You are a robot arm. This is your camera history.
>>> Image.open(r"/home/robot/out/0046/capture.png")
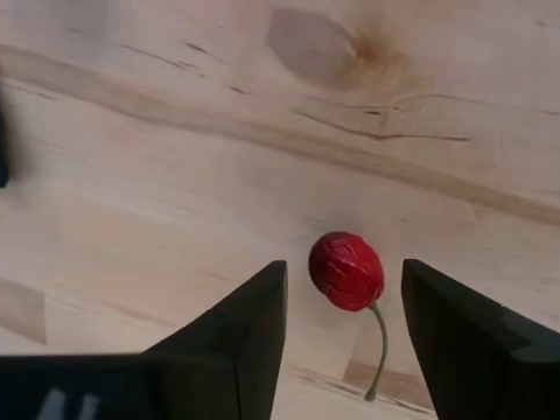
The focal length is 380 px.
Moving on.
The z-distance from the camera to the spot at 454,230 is 4.3 inches.
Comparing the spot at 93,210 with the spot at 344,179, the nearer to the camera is the spot at 344,179.
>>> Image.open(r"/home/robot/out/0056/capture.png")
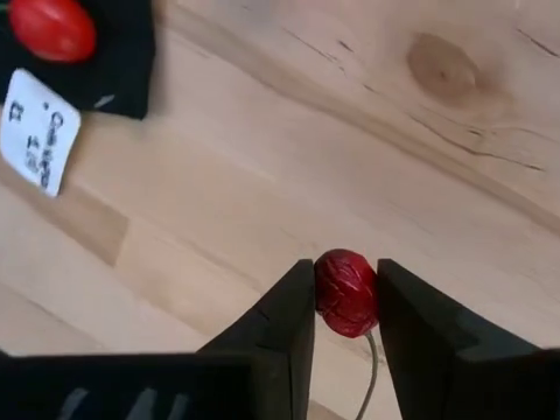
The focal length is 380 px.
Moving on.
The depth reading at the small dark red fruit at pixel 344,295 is 3.6 inches.
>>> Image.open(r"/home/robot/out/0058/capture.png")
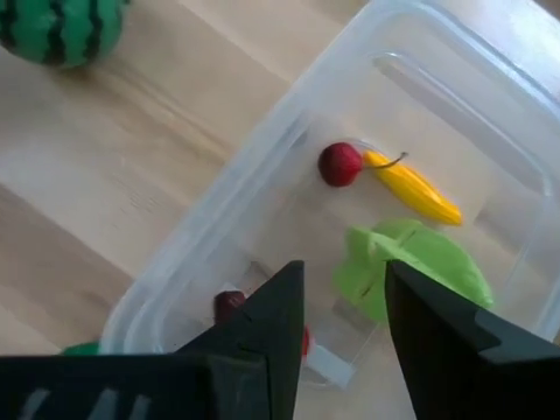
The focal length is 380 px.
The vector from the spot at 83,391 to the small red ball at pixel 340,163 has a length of 6.7 inches.
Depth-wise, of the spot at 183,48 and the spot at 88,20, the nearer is the spot at 88,20.
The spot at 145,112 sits 8.2 inches from the camera.
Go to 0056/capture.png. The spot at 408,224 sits 5.6 inches from the camera.
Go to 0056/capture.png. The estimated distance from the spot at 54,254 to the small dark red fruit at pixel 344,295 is 6.8 inches.
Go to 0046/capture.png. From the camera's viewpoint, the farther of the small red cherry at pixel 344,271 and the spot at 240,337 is the small red cherry at pixel 344,271.
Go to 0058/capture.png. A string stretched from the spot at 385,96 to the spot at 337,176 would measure 2.5 inches.
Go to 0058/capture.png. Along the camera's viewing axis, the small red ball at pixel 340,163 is 7.7 inches out.
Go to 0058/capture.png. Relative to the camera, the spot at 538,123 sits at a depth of 9.0 inches.
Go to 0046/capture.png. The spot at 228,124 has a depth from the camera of 4.6 inches.
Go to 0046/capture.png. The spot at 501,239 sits 4.2 inches from the camera.
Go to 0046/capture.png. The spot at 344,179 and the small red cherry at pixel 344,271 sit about 1.1 inches from each other.
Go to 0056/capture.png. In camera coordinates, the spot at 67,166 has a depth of 7.2 inches.
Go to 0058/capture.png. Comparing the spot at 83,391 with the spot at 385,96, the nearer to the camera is the spot at 83,391.
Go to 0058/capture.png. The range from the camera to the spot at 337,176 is 7.8 inches.
